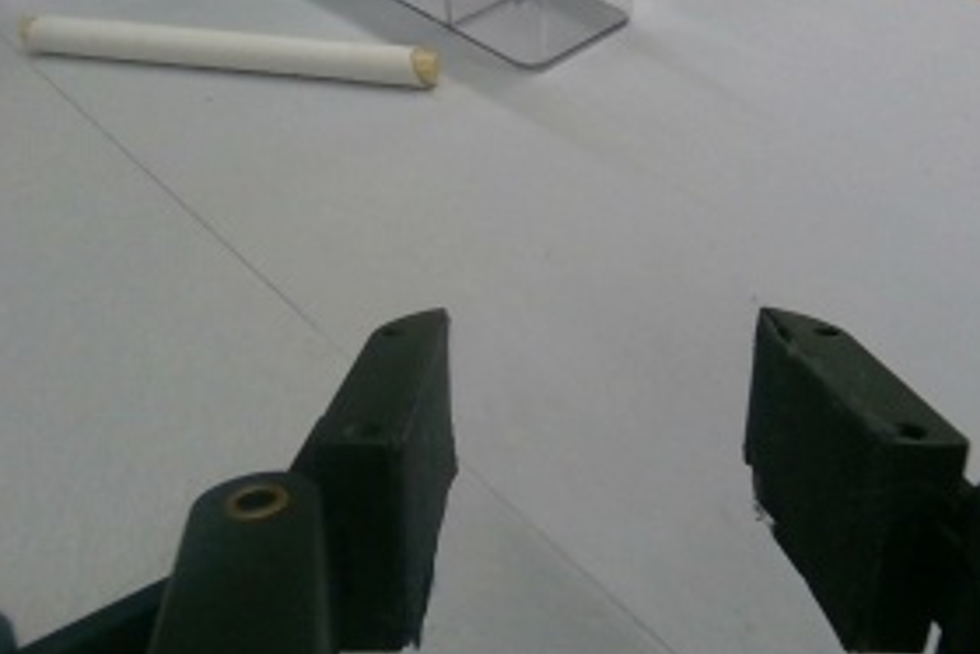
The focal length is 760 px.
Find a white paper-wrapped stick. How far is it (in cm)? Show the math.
Pixel: (64, 36)
Endpoints: (21, 33), (436, 68)
Size in pixels = sqrt((436 - 21)**2 + (68 - 33)**2) = 416 px
True size ~ 14.6 cm
Distance = focal length * true size / size in pixels = 760 * 14.6 / 416 = 26.7 cm
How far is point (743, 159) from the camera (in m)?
0.241
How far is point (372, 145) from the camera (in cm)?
23.9
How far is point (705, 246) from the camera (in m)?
0.214
